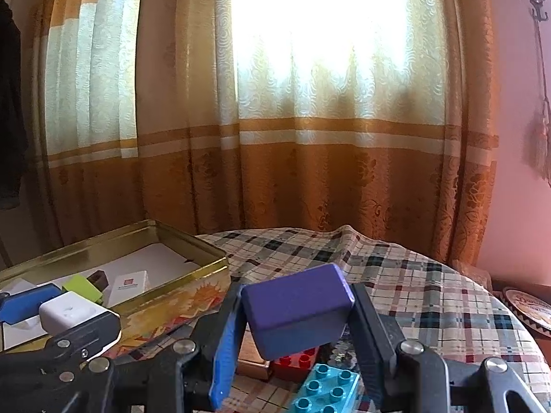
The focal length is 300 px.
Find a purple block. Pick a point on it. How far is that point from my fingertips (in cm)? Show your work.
Where the fingertips would meet: at (297, 296), depth ≈ 12.9 cm
Purple block: at (298, 311), depth ≈ 9.6 cm
Ahead = object depth − fingertip depth = 9.6 − 12.9 = -3.3 cm
Right of the fingertips ≈ 0.0 cm
Down from the fingertips ≈ -0.4 cm
Total distance = √(ahead² + right² + down²) = √((-3.3)² + 0.0² + (-0.4)²) = 3.3 cm
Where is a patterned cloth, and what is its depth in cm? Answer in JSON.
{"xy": [439, 307], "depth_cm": 27.5}
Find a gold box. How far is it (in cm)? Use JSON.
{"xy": [152, 314], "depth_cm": 23.9}
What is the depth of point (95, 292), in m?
0.251
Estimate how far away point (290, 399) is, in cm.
19.1
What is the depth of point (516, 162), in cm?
62.2
